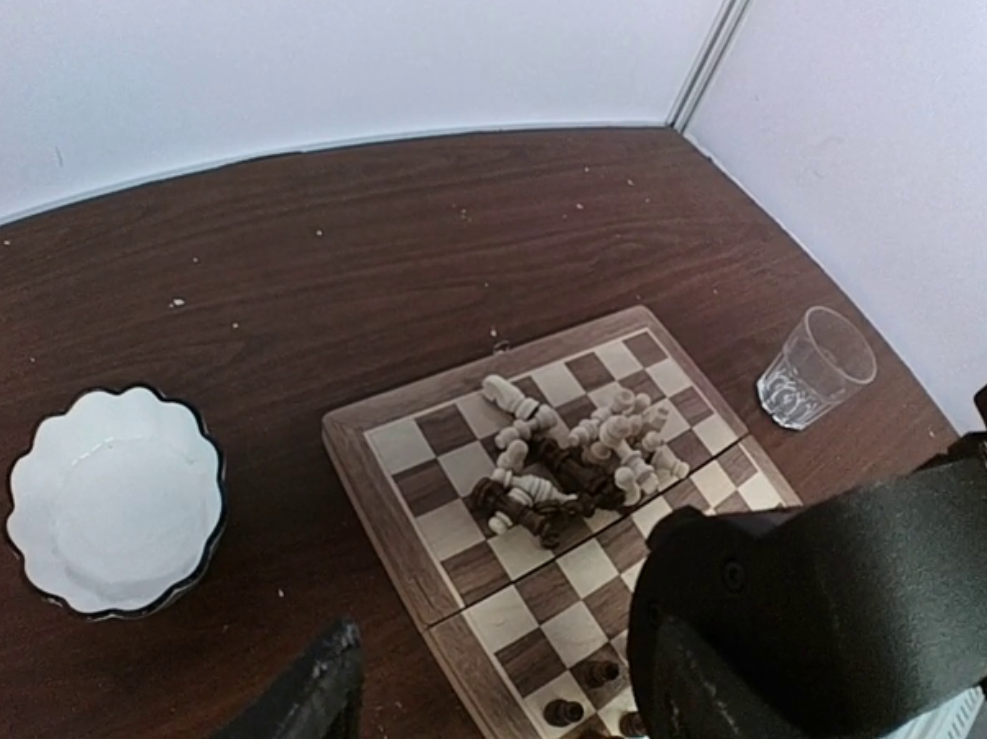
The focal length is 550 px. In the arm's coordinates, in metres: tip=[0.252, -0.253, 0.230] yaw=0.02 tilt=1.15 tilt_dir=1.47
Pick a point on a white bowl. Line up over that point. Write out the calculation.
White bowl: pixel (117, 518)
Going straight down, the gripper lands at: (407, 714)
Gap right in the picture: about -0.185 m
Gap up in the picture: about 0.078 m
Picture right, in the arm's axes = (cos(yaw), sin(yaw)) = (cos(0.02), sin(0.02)) = (1.000, 0.020)
Picture up, in the arm's axes = (-sin(yaw), cos(yaw)) = (-0.020, 1.000)
Move = gap right * picture right + gap up * picture up = -0.185 * (1.000, 0.020) + 0.078 * (-0.020, 1.000) = (-0.187, 0.074) m
Target = tip + move = (0.252, -0.253) + (-0.187, 0.074) = (0.065, -0.179) m
Distance to move = sqrt((-0.187)^2 + 0.074^2) = 0.201 m
Lined up to begin with (within 0.02 m)? 0.201 >= 0.02, so no
